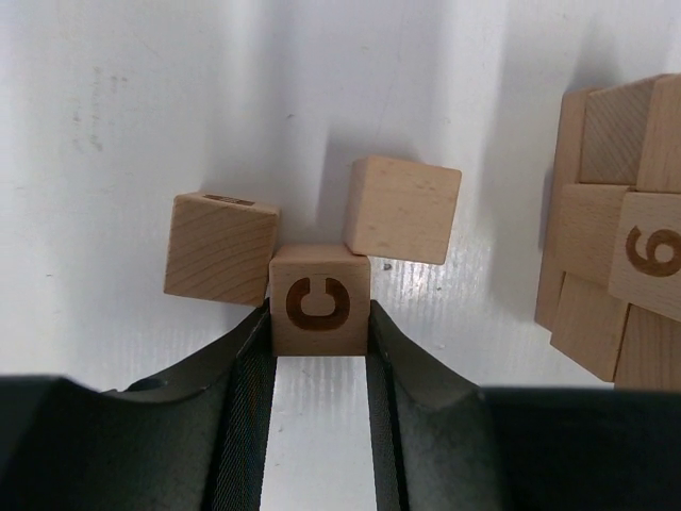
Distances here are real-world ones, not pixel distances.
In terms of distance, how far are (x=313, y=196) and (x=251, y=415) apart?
0.079 metres

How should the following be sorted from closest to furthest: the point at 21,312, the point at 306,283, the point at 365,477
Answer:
the point at 306,283
the point at 21,312
the point at 365,477

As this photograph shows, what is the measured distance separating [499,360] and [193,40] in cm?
16.5

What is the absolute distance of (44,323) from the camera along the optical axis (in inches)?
5.86

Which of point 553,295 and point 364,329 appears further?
point 553,295

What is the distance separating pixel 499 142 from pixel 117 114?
0.439ft

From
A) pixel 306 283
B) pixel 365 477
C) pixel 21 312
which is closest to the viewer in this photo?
pixel 306 283

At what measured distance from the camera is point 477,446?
37 mm

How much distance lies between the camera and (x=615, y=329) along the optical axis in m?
0.125

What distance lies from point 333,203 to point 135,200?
0.069 meters

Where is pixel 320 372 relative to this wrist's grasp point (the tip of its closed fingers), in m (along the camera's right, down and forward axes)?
(-0.001, 0.027, 0.015)

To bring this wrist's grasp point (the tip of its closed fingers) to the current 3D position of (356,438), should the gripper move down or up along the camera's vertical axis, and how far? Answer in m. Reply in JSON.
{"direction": "down", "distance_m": 0.057}

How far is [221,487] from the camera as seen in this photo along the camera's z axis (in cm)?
7.8

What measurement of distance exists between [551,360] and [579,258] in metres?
0.057

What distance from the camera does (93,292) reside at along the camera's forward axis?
0.148 metres

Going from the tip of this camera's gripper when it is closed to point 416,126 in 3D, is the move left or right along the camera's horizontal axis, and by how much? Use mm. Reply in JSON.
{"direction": "right", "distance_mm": 34}

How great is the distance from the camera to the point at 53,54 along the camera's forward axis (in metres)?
0.132

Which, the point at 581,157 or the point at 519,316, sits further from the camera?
the point at 519,316

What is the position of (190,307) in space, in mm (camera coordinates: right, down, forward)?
(-55, 18, 153)

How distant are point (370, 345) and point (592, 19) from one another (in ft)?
0.457

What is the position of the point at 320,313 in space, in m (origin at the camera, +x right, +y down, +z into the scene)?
(-0.006, 0.017, 0.129)

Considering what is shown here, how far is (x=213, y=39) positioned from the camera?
0.136m

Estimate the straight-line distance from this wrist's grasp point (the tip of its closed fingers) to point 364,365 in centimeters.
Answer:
3.4

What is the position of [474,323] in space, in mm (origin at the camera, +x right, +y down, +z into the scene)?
(54, 26, 167)

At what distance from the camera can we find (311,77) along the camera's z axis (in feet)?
0.463

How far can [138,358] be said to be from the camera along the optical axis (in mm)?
155

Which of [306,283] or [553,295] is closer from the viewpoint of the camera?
[306,283]
